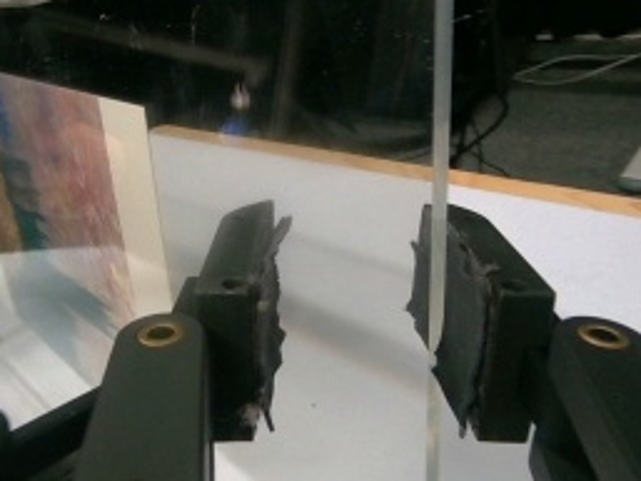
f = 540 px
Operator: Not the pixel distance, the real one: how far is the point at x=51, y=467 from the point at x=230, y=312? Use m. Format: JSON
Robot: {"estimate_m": 0.028}
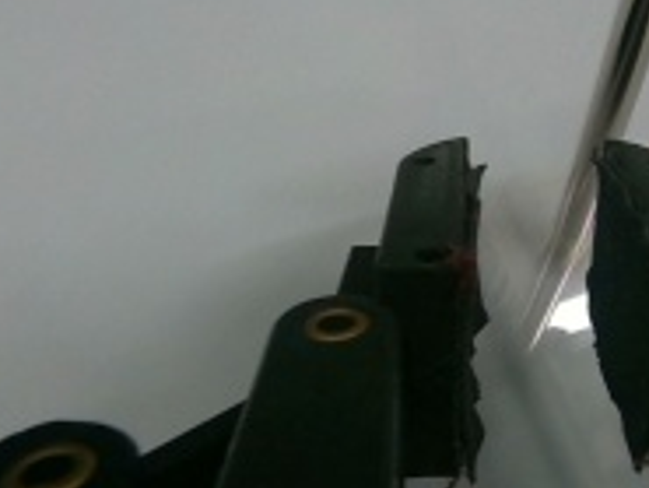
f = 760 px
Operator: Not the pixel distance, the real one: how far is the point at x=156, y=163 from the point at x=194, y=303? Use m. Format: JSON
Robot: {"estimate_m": 0.033}
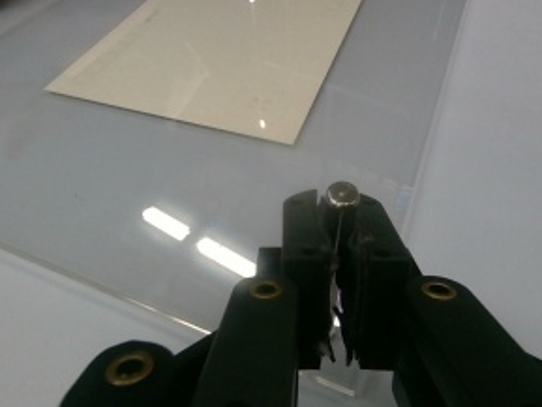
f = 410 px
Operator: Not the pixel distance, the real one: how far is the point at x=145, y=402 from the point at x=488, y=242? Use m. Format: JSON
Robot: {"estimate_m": 0.137}
